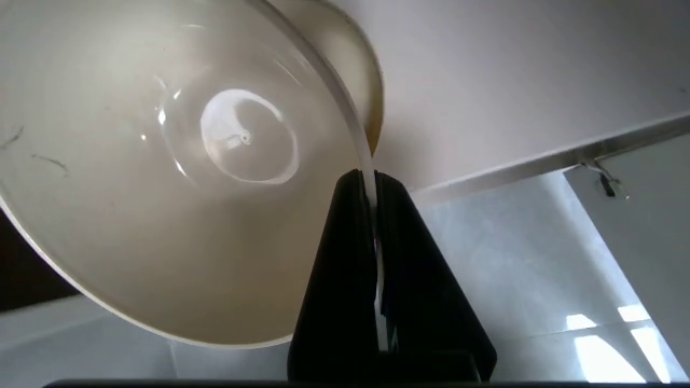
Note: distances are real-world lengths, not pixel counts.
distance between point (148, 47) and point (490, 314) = 64 centimetres.
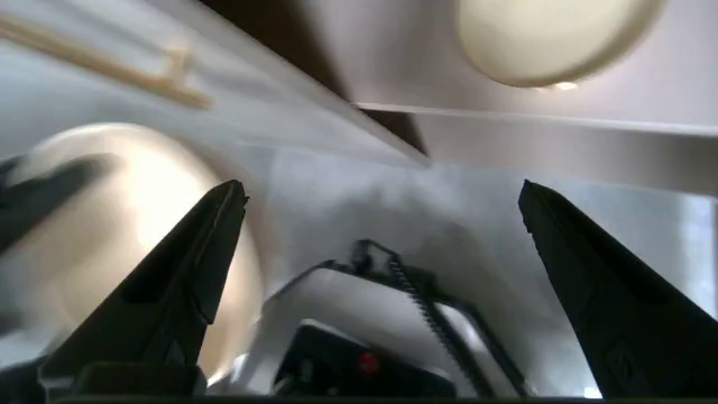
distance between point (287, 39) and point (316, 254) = 58 centimetres.
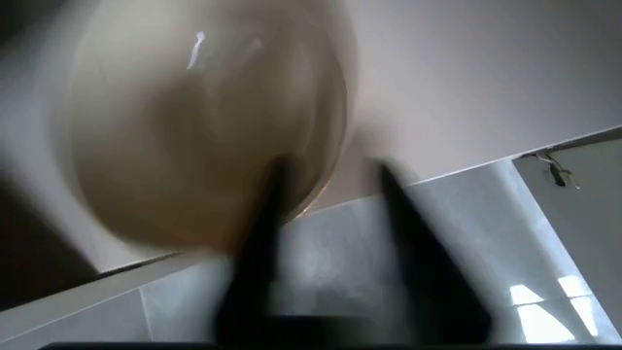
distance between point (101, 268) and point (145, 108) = 17 centimetres.
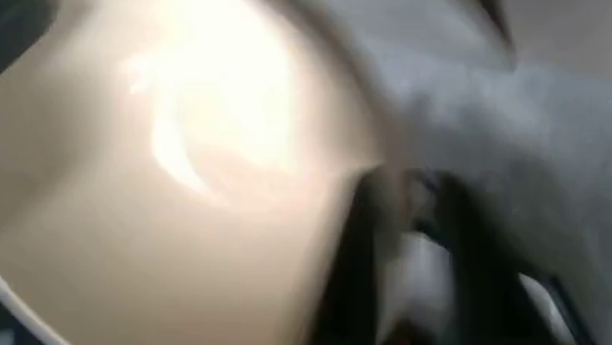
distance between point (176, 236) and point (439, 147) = 63 centimetres.
